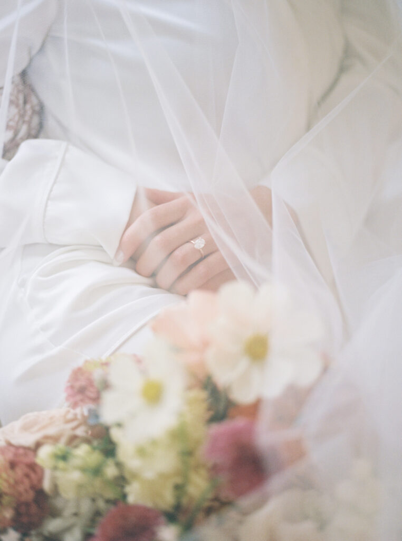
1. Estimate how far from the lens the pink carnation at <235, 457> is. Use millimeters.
Around 405 millimetres.
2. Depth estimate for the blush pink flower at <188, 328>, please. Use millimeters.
Around 422 millimetres.
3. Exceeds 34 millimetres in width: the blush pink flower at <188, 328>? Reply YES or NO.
YES.
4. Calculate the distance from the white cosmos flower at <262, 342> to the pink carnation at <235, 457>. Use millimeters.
Around 81 millimetres.
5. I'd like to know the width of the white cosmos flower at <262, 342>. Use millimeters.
Around 80 millimetres.
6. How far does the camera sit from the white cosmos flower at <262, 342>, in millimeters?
Around 407 millimetres.
